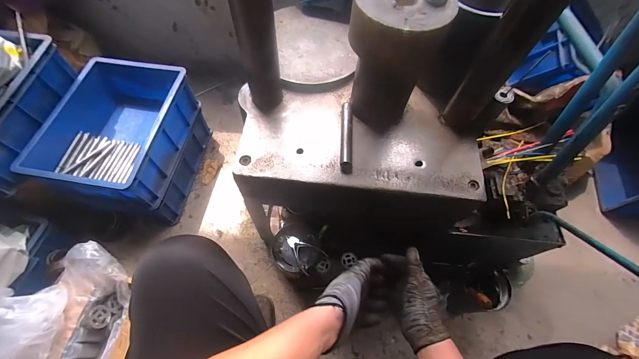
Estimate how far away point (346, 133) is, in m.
0.541
